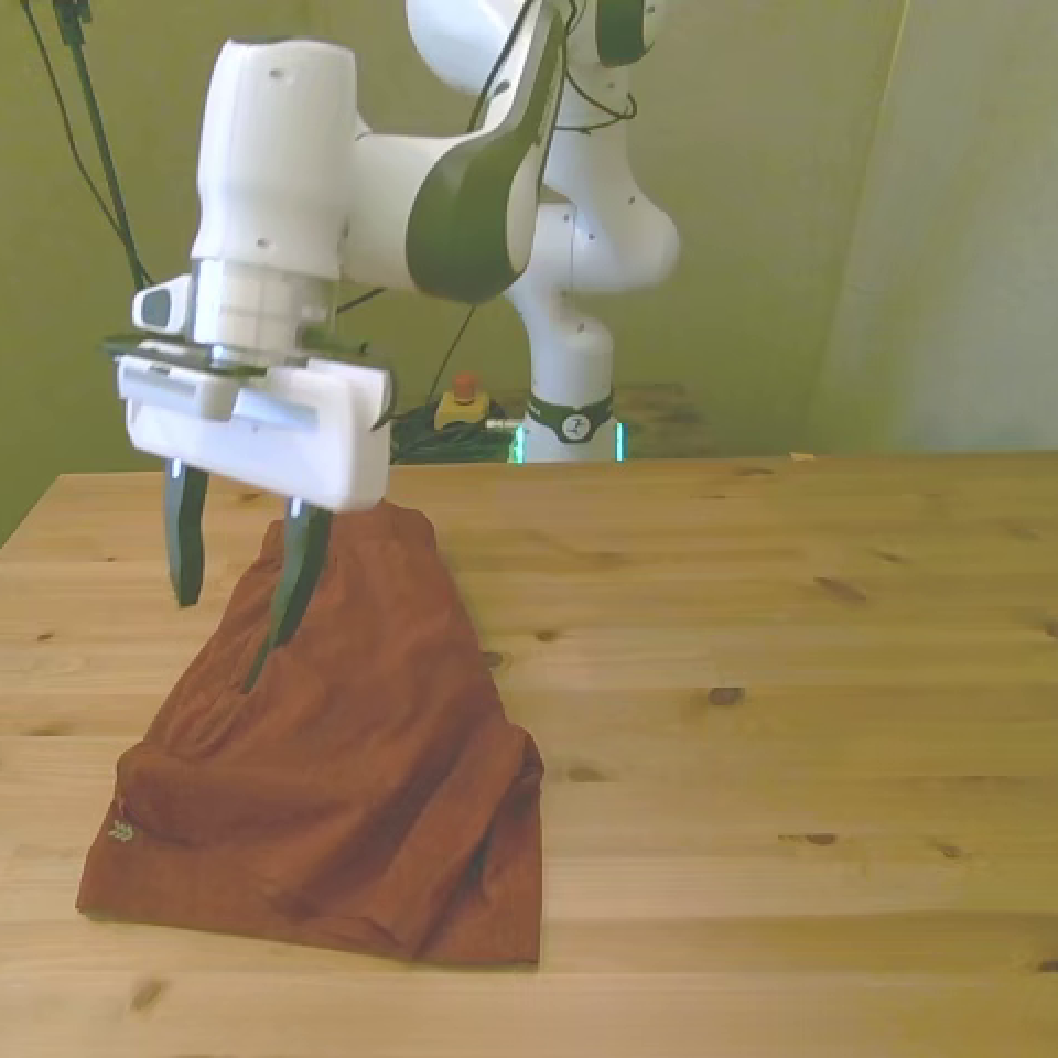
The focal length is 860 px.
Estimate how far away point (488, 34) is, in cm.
60.1
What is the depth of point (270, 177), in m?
0.460
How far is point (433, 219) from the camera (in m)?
0.507
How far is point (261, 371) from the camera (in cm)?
49.7
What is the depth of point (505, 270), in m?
0.529
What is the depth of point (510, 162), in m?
0.512
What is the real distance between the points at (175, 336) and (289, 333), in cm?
8.8
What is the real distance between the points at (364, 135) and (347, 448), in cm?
21.6
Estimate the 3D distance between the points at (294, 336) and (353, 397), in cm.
5.7
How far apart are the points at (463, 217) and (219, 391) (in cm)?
17.9
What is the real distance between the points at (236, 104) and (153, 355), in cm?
16.5
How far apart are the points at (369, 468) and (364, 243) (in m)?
0.154
